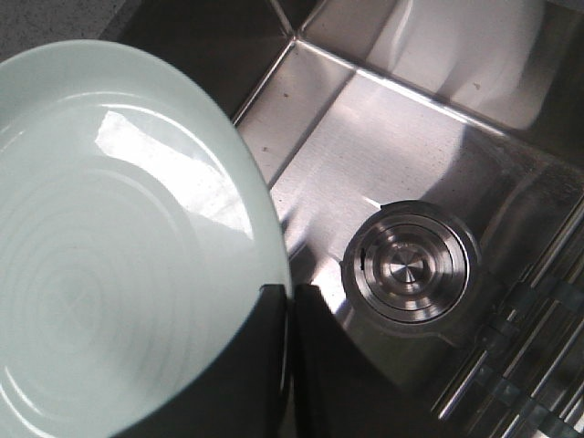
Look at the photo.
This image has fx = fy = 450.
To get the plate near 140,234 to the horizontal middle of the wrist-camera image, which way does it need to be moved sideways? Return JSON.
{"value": "right"}
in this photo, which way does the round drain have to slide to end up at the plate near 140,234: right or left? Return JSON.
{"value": "left"}
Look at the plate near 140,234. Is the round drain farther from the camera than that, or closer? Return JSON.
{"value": "farther"}
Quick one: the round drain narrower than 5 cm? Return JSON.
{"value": false}
